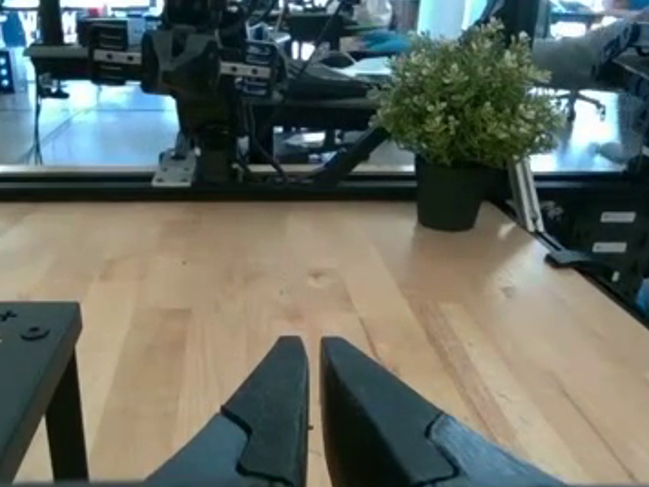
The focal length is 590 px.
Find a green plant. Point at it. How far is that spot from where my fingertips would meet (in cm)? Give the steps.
Where the fingertips would meet: pixel (309, 357), depth ≈ 11.0 cm
Green plant: pixel (462, 113), depth ≈ 57.9 cm
Ahead = object depth − fingertip depth = 57.9 − 11.0 = 46.9 cm
Right of the fingertips ≈ 19.4 cm
Down from the fingertips ≈ -15.7 cm
Total distance = √(ahead² + right² + down²) = √(46.9² + 19.4² + (-15.7)²) = 53.1 cm
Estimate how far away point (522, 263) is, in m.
0.591
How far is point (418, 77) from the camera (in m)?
0.600
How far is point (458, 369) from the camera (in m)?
0.419
